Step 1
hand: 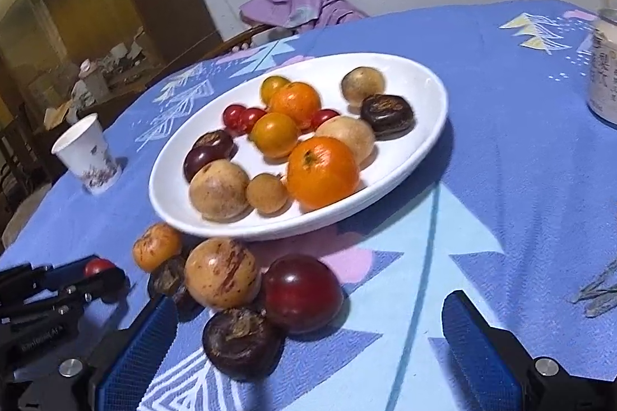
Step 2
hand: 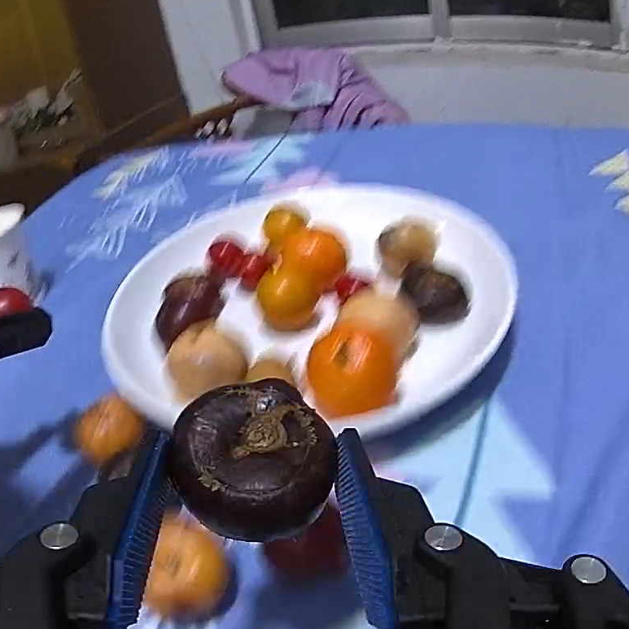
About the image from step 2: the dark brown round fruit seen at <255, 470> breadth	1.5 in
